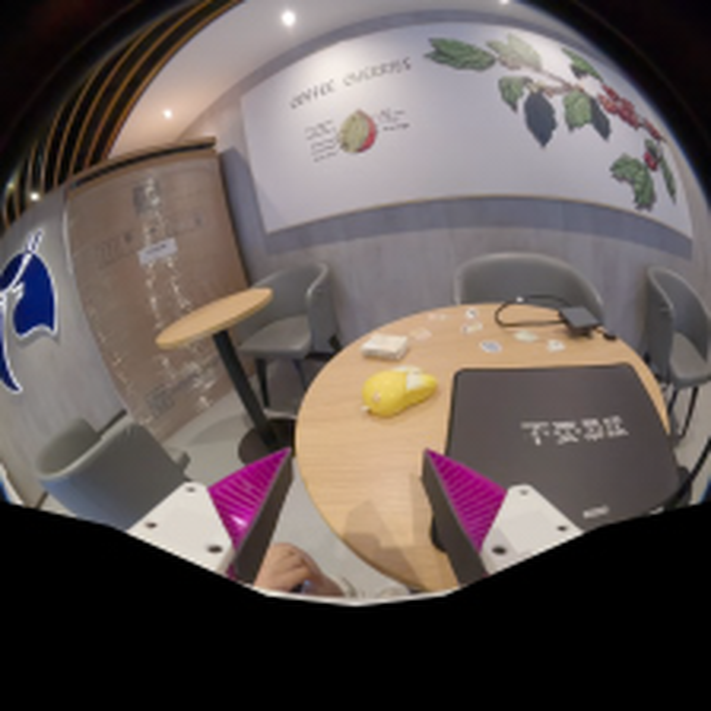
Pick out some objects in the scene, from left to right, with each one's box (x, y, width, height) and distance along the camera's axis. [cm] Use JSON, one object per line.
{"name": "small round wooden table", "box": [156, 289, 139, 174], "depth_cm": 90.1}
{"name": "gray chair", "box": [235, 263, 105, 143], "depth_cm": 176.4}
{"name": "small round wooden table", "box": [295, 305, 375, 285], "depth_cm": 24.0}
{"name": "yellow plush toy", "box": [362, 365, 76, 51], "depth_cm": 30.7}
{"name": "gray chair", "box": [454, 254, 149, 70], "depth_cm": 103.6}
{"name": "black power adapter", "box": [559, 308, 41, 28], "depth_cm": 33.7}

